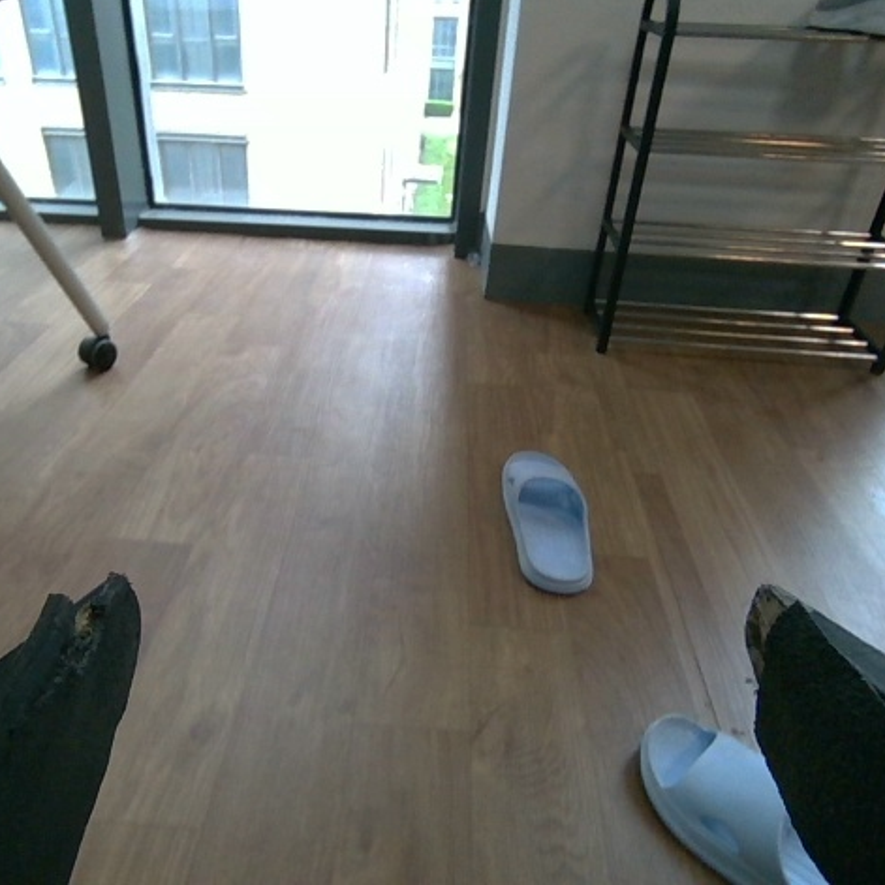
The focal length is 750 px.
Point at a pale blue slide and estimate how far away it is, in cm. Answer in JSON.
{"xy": [543, 498], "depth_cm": 93.1}
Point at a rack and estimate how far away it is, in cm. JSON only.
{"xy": [823, 335], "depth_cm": 142.5}
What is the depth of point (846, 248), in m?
1.366
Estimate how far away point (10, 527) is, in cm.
89.0
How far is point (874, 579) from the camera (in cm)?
84.0
